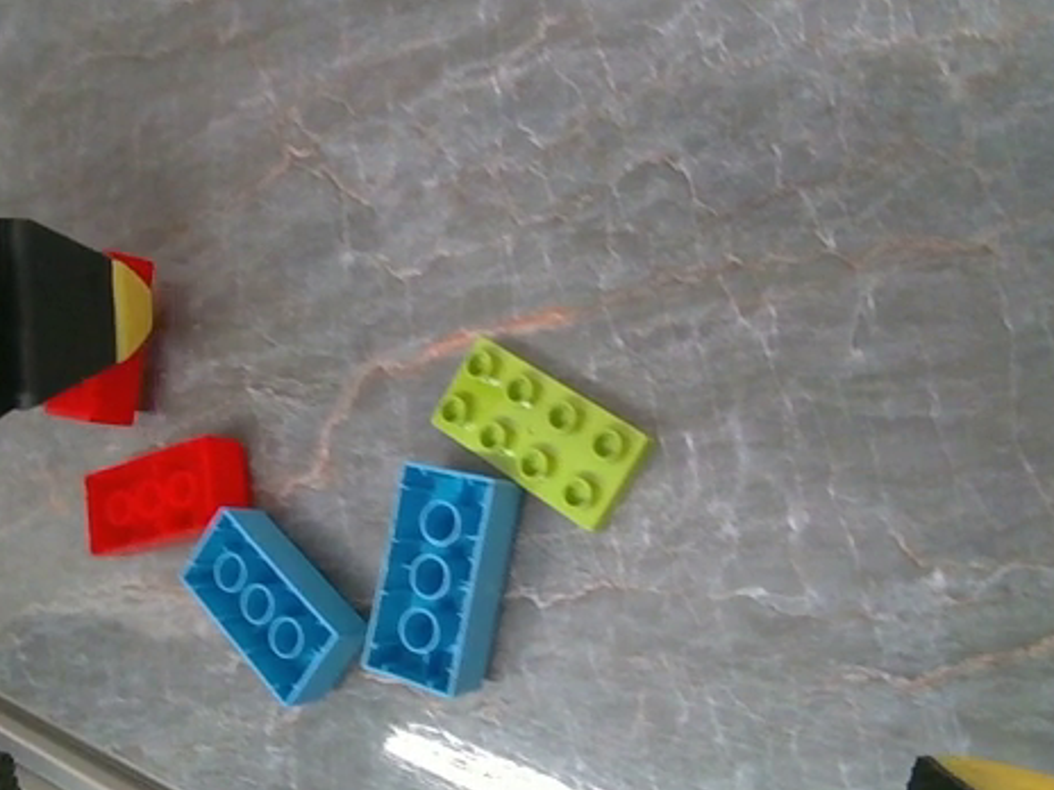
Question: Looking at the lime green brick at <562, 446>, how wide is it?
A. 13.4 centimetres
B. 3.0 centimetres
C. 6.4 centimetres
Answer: B

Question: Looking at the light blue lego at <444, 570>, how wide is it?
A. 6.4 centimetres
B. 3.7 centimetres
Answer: B

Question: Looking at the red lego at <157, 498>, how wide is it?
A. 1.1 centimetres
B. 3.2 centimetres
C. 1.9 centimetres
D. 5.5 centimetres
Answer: B

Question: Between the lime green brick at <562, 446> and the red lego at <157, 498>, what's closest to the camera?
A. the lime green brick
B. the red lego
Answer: A

